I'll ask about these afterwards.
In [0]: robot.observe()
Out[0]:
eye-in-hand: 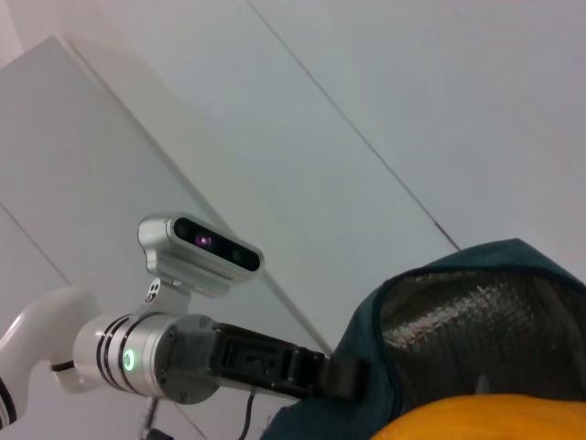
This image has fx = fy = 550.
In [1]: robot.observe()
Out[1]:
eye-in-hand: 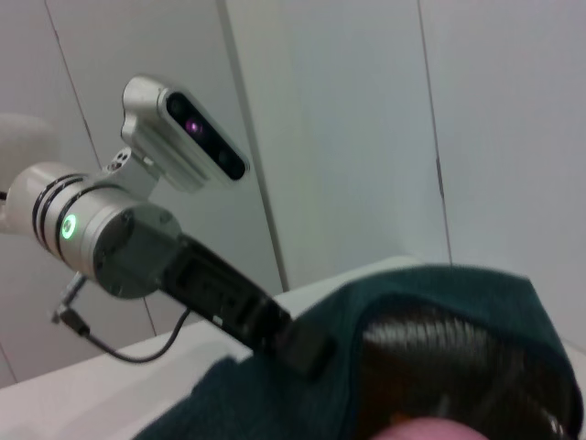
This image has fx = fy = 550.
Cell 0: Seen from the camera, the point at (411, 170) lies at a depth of 57.9 centimetres.
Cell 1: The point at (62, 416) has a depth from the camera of 55.2 centimetres.
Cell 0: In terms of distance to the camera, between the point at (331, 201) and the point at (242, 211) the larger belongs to the point at (242, 211).
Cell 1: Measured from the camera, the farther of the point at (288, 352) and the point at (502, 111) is the point at (502, 111).
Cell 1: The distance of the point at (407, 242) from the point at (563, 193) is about 26.6 centimetres.
